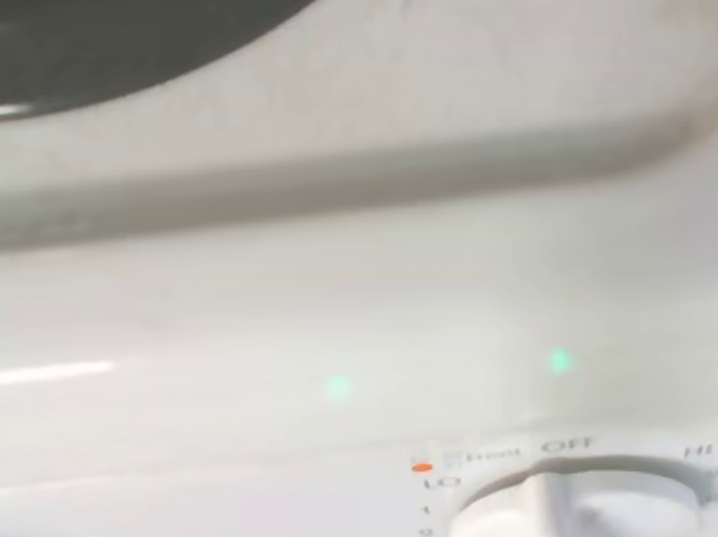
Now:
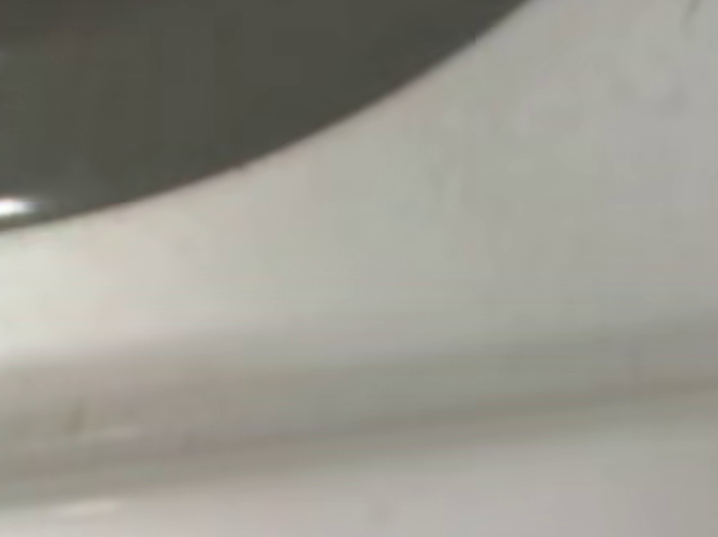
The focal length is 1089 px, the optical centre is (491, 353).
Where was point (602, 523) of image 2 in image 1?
[348, 261]
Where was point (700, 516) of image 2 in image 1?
[398, 258]
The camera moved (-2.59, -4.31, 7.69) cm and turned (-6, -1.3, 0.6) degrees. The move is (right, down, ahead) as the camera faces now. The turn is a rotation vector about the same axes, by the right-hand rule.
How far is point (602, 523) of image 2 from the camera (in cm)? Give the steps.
Match in image 1: (348, 261)
Lens distortion: small
With the camera's turn undone = (348, 261) rotated by (6, 1.3, -0.6) degrees = (370, 147)
Disparity in y = 147 - 523 = -376 px
Pixels from centre = 147 - 353 = -206 px
Depth = (focal length * move down - pixels from centre * move ahead) / disparity = (1089 * (-4.31) - (-206) * 7.69) / (-376) = (-4693.59 - (-1584.14)) / (-376) = -3109.45 / (-376) = 8.3 cm
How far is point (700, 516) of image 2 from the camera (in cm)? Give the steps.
Match in image 1: (398, 258)
Lens distortion: small
With the camera's turn undone = (398, 258) rotated by (6, 1.3, -0.6) degrees = (420, 143)
Disparity in y = 143 - 516 = -373 px
Pixels from centre = 143 - 353 = -210 px
Depth = (focal length * move down - pixels from centre * move ahead) / disparity = (1089 * (-4.31) - (-210) * 7.69) / (-373) = (-4693.59 - (-1614.9)) / (-373) = -3078.69 / (-373) = 8.3 cm
